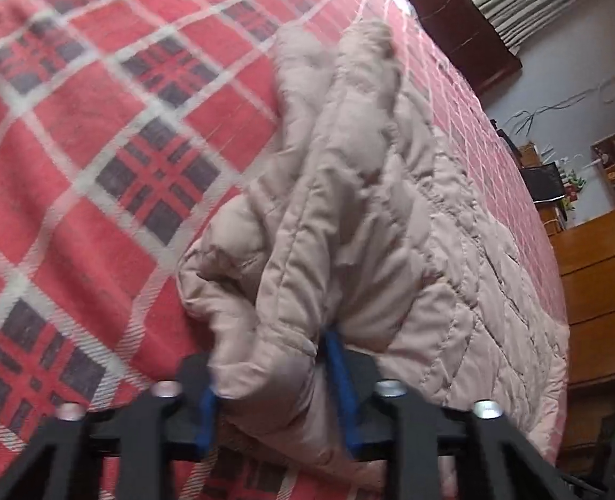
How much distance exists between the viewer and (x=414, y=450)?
5.9 cm

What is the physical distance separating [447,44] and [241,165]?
288.5 cm

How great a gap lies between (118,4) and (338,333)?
0.662ft

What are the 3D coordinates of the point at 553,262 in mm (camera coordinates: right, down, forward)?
(716, 45, 752)

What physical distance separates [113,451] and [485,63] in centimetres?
308.4

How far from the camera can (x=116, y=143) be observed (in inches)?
4.23

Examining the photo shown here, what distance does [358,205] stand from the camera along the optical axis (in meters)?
0.124

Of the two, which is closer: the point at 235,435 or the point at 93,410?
the point at 93,410

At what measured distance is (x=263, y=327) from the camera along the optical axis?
9.7 centimetres

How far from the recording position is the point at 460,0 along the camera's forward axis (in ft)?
6.019

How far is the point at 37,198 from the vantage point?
8.3 cm

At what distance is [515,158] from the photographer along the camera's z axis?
237.3 cm

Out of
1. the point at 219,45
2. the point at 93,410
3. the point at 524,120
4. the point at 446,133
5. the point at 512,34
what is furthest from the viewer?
the point at 524,120

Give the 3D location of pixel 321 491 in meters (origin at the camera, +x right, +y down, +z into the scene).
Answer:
(0.009, 0.114, 0.124)

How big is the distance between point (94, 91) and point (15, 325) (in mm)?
98

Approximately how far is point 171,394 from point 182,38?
17.1cm

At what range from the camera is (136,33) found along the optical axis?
123 mm

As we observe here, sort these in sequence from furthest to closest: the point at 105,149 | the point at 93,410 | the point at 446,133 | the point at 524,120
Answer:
the point at 524,120 > the point at 446,133 > the point at 105,149 > the point at 93,410

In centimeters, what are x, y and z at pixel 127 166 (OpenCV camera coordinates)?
(-6.8, -3.2, 10.9)

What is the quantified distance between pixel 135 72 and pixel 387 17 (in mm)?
449

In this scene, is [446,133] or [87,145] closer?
[87,145]

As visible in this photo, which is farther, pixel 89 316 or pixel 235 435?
pixel 235 435

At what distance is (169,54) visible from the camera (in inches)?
5.26
